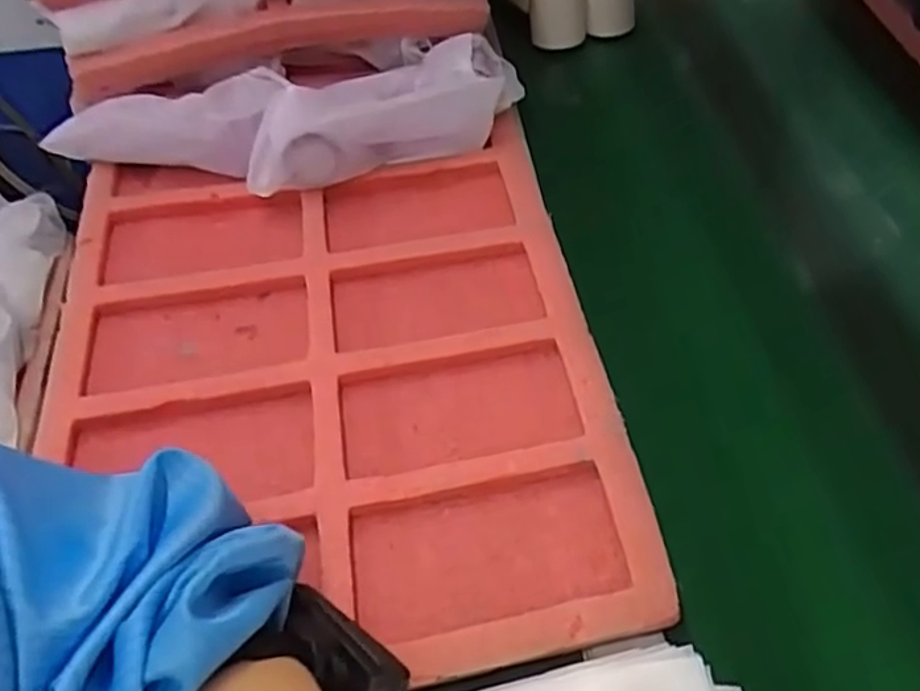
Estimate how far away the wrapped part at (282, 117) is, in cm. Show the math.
Opposite edges: (45, 148), (516, 72)
Physical span ~ 37.1 cm
Apparent span = sqrt((516 - 45)**2 + (148 - 72)**2) = 477 px
Focal length ~ 790 px
Distance from the camera = focal length * physical span / apparent span = 790 * 37.1 / 477 = 61.4 cm
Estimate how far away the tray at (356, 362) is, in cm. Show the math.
Opposite edges: (33, 446), (631, 446)
Physical span ~ 37.6 cm
Apparent span = 631 - 33 = 598 px
Distance from the camera = focal length * physical span / apparent span = 790 * 37.6 / 598 = 49.7 cm
